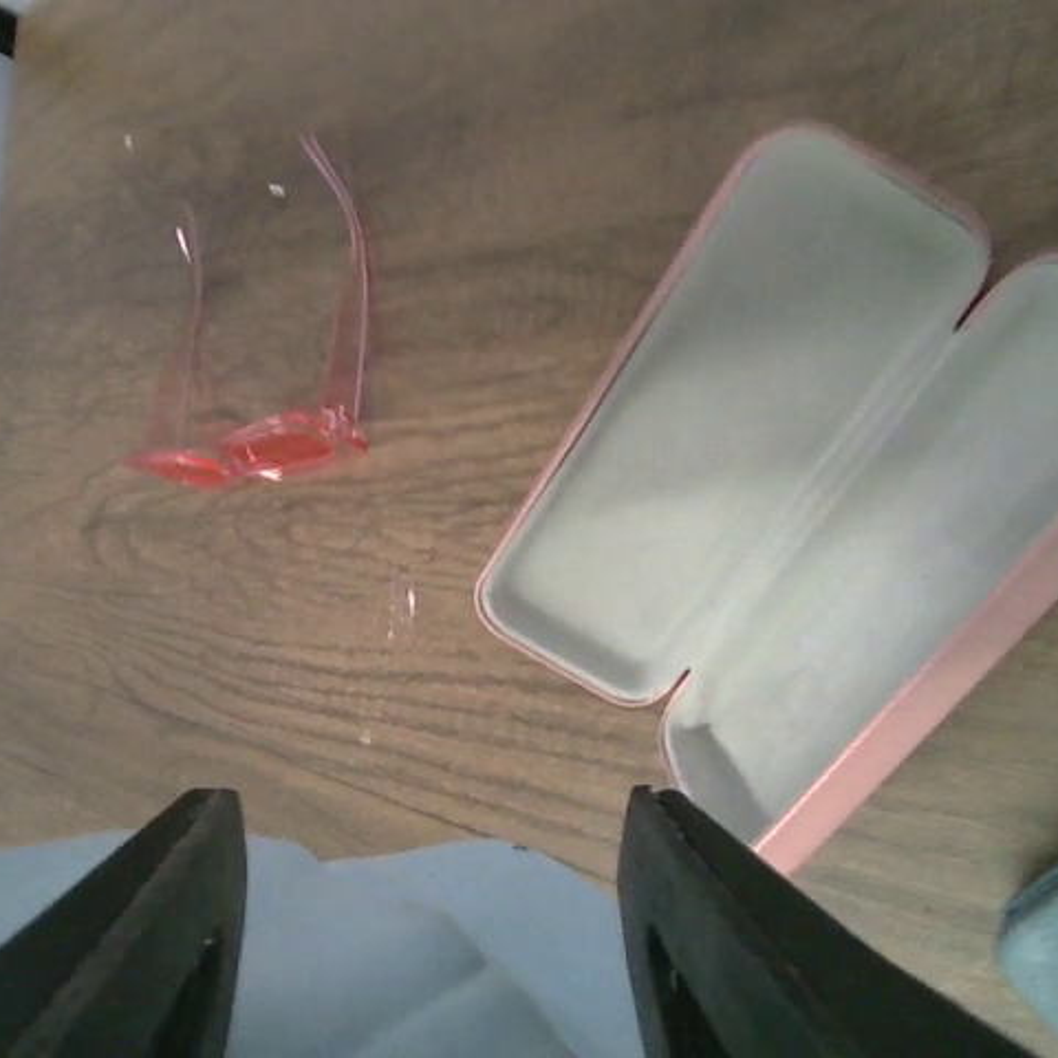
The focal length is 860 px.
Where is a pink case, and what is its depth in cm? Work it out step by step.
Pixel: (823, 490)
Endpoints: (667, 763), (986, 255)
Apparent size = sqrt((986 - 667)^2 + (763 - 255)^2) = 600 px
Real size ≈ 16.3 cm
Distance from the camera = focal length * real size / apparent size = 860 * 16.3 / 600 = 23.4 cm
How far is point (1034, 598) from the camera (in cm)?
17.3
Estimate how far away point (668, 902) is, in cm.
7.5
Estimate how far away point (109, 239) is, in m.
0.566
